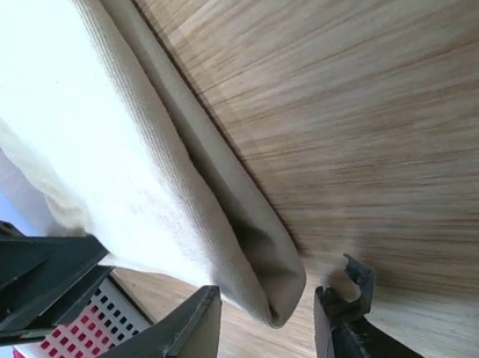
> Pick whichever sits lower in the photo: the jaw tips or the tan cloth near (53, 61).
the jaw tips
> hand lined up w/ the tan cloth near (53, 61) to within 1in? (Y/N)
N
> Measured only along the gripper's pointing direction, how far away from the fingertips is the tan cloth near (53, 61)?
about 56mm
